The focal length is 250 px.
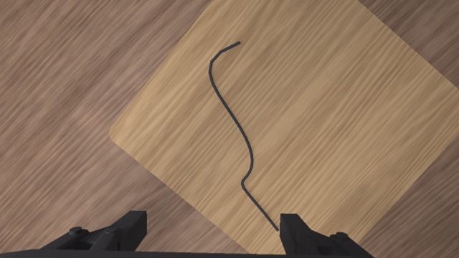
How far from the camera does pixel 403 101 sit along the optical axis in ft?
1.325

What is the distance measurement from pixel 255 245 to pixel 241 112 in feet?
0.760

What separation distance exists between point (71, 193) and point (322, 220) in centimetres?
43.2

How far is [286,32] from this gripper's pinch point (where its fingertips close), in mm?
352

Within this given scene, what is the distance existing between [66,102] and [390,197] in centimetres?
56.4

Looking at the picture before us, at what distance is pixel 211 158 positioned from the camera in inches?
16.40

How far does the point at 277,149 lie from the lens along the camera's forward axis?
413 millimetres

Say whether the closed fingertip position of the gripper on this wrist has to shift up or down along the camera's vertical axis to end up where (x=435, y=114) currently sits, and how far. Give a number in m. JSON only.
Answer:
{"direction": "up", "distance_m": 0.075}

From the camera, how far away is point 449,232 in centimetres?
41.9

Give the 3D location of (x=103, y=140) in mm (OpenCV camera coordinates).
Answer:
(-212, 20, 418)

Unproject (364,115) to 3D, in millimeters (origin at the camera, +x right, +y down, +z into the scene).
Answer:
(221, -23, 407)

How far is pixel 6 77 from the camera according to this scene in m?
0.413

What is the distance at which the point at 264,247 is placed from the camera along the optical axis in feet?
1.400

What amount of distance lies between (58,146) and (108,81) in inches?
5.53

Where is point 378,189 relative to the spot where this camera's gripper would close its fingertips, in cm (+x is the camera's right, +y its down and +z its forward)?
(25.9, 5.1, 28.4)

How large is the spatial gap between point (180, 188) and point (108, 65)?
237 mm

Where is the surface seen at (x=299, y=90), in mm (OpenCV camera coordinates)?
(114, -64, 405)

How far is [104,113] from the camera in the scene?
1.360 ft

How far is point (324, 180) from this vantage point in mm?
416

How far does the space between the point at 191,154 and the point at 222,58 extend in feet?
0.546

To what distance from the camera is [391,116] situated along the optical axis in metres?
0.406
